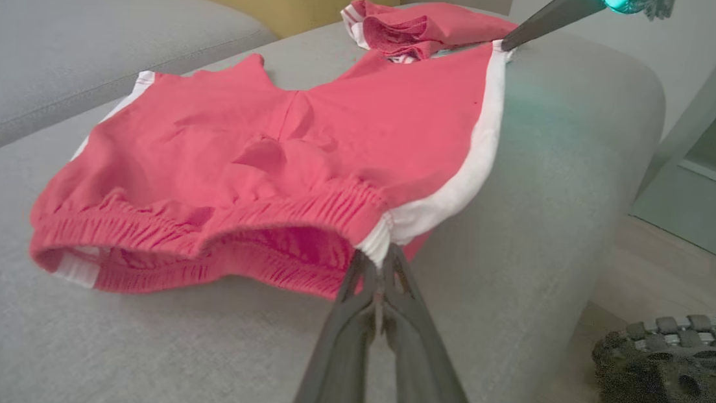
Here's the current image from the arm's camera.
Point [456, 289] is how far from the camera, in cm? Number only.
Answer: 19.4
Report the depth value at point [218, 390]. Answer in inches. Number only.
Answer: 5.9
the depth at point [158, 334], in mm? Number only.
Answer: 166
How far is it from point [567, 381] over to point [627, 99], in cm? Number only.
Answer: 43.4
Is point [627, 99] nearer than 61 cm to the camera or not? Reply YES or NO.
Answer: YES
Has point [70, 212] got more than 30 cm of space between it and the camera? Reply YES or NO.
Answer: NO
